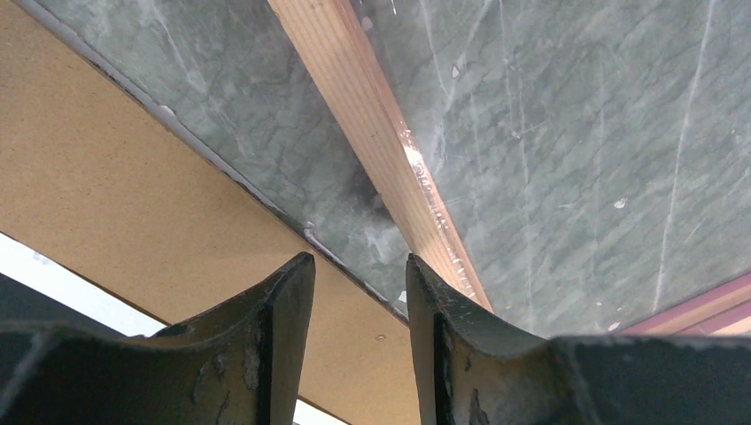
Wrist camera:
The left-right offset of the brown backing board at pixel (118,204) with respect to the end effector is 3.3 in left.
